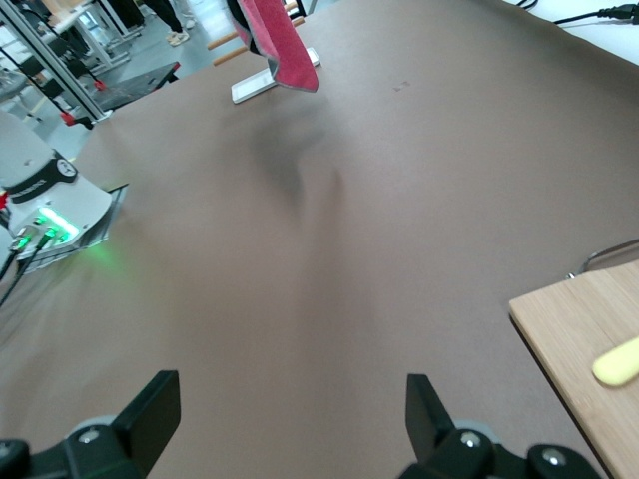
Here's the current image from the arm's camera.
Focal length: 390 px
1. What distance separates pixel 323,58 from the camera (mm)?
Roughly 962 millimeters.
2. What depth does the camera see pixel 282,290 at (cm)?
The depth is 50.2 centimeters.
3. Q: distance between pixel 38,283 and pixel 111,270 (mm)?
The distance is about 188 millimeters.
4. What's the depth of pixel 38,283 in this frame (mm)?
Roughly 738 millimeters.
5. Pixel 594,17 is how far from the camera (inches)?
I'd say 25.8 inches.
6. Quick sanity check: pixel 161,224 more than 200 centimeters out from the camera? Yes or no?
No
